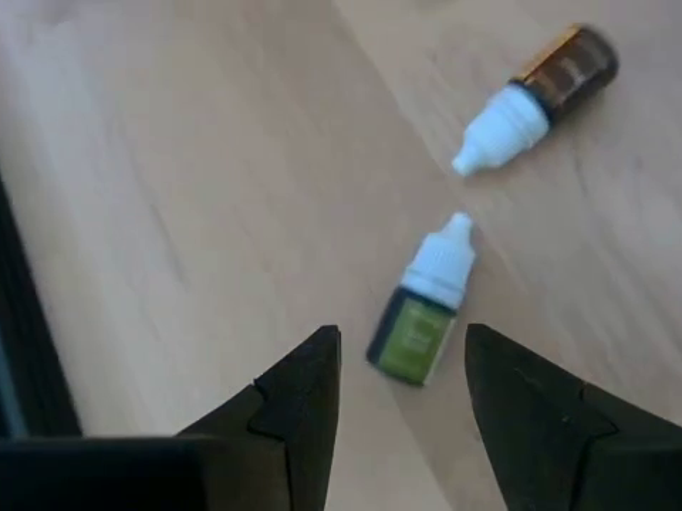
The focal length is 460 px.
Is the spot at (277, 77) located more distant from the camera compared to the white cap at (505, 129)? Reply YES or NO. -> YES
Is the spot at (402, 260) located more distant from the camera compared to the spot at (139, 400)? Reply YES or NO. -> NO
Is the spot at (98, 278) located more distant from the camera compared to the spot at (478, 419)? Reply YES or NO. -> YES
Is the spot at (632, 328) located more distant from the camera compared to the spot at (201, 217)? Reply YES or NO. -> NO
